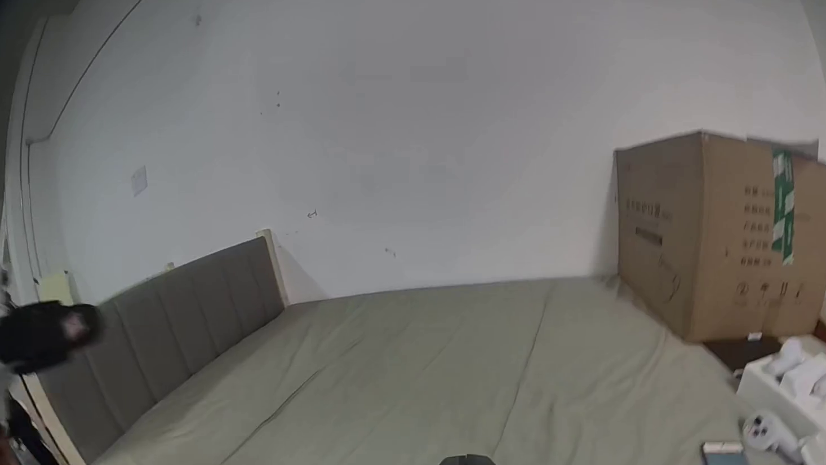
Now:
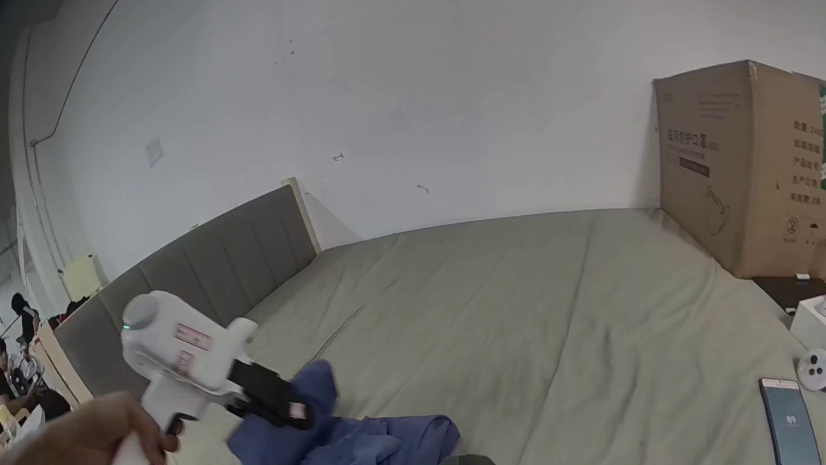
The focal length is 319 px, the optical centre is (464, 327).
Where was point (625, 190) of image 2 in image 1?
[584, 258]
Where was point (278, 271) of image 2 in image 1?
[245, 322]
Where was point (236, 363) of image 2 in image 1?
moved
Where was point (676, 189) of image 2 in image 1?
[632, 258]
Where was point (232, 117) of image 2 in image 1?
[217, 160]
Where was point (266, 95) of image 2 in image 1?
[250, 143]
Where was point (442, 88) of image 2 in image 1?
[415, 155]
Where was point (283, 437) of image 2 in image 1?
moved
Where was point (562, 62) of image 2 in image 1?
[529, 134]
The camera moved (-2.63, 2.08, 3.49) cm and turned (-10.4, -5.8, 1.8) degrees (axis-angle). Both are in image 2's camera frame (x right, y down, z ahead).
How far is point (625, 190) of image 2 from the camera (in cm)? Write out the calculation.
In image 1: (584, 258)
Lens distortion: too large to triangulate
Depth by eye: about 103.6 cm
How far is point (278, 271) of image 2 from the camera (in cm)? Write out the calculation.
In image 1: (245, 322)
Lens distortion: too large to triangulate
Depth by eye: about 113.1 cm
